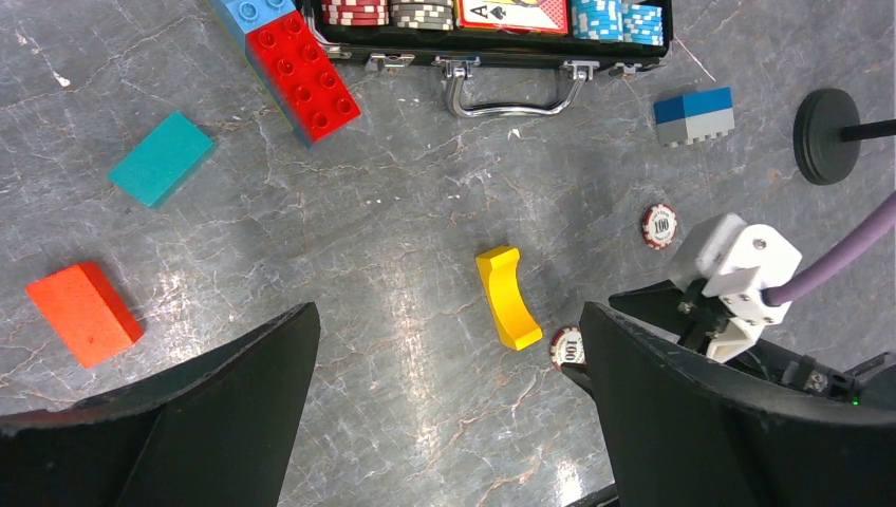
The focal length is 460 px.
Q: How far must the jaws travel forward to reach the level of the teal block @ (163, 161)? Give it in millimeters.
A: About 117 mm along the axis.
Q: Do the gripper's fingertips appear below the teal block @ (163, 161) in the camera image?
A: Yes.
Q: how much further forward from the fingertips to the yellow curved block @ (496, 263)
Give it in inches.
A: 5.1 in more.
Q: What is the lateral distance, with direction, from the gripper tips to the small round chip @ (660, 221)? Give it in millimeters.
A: I'd say 195 mm right.
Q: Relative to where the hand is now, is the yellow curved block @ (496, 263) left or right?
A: Right for the yellow curved block @ (496, 263).
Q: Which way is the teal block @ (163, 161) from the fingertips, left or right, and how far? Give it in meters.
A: 0.156 m left to line up with the teal block @ (163, 161).
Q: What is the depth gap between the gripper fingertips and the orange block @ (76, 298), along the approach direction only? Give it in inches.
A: About 2.1 in.
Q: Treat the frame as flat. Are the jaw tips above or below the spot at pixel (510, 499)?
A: In the frame, the jaw tips are above the spot at pixel (510, 499).
